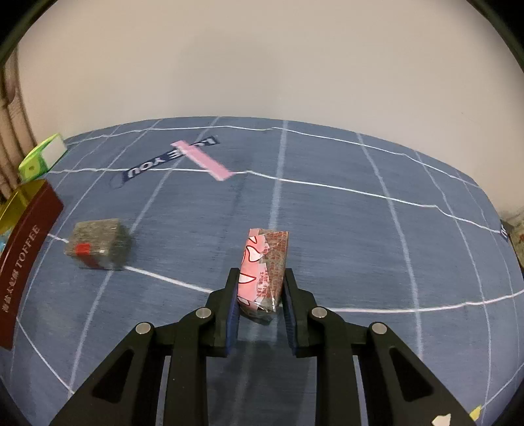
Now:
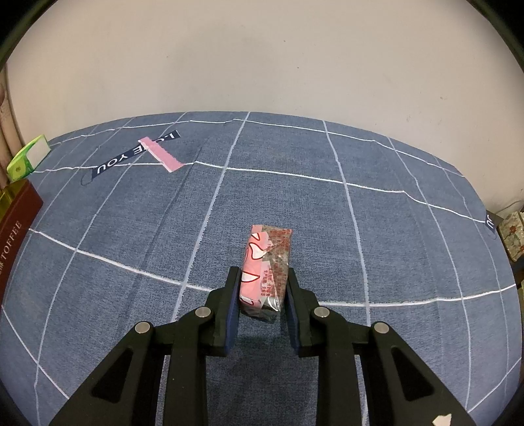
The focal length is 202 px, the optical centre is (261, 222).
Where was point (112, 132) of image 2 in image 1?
[138, 134]
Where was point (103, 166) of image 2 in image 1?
[135, 169]
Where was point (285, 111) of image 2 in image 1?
[321, 121]
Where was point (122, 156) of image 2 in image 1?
[157, 160]
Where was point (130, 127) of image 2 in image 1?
[158, 129]
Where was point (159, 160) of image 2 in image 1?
[204, 166]
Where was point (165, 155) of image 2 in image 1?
[209, 162]
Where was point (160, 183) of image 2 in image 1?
[211, 191]
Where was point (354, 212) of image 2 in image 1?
[399, 226]
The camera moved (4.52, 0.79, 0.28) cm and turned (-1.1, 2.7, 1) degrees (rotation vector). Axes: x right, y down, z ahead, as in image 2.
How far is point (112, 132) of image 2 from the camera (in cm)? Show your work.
Match in image 1: (138, 134)
Lens distortion: too large to triangulate
Estimated depth ≈ 28.5 cm
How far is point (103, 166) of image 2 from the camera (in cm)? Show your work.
Match in image 1: (135, 169)
Lens distortion: too large to triangulate
Estimated depth ≈ 21.2 cm
